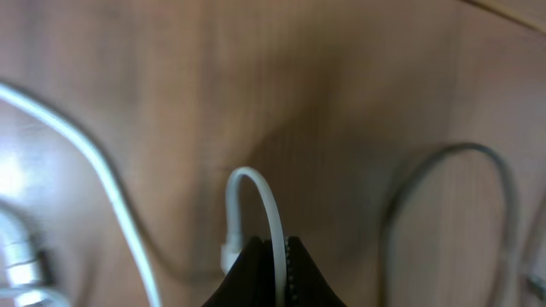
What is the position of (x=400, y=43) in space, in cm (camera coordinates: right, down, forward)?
(8.6, -7.6, 18.9)

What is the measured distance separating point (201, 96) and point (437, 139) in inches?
7.00

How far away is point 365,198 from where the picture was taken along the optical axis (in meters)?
0.186

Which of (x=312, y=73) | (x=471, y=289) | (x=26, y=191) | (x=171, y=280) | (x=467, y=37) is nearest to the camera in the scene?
(x=26, y=191)

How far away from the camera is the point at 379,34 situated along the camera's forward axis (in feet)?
0.593

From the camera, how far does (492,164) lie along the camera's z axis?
9.63 inches

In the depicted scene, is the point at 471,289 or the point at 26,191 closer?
the point at 26,191

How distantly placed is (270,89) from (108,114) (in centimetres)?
7.9

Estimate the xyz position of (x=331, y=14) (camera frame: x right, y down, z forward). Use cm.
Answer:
(3.4, -8.4, 16.5)

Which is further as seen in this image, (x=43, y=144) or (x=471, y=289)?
(x=471, y=289)

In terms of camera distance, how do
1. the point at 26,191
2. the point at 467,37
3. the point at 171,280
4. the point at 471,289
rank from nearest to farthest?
the point at 26,191, the point at 171,280, the point at 467,37, the point at 471,289

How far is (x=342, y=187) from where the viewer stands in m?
0.177

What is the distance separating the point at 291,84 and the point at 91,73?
9.6 cm

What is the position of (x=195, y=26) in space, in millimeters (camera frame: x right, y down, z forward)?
(-38, -62, 134)

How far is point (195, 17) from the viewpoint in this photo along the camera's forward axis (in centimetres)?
13.4

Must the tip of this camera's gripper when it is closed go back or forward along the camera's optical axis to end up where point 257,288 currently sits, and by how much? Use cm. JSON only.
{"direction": "back", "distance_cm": 2.5}

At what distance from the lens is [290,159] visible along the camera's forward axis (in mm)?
160

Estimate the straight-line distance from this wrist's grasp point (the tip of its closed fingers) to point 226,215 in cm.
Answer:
5.7

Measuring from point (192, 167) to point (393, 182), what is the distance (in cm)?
13.8

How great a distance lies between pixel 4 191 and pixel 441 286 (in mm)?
287

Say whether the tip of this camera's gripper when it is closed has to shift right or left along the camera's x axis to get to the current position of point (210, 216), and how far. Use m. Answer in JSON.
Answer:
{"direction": "left", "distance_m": 0.033}

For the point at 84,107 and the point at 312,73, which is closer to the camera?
the point at 84,107

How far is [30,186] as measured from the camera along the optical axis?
11.2 cm

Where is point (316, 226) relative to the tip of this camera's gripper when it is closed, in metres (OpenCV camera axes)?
(0.027, 0.011, 0.076)

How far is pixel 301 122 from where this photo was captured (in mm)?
162

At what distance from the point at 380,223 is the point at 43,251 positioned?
188 mm

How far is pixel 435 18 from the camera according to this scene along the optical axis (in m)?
0.202
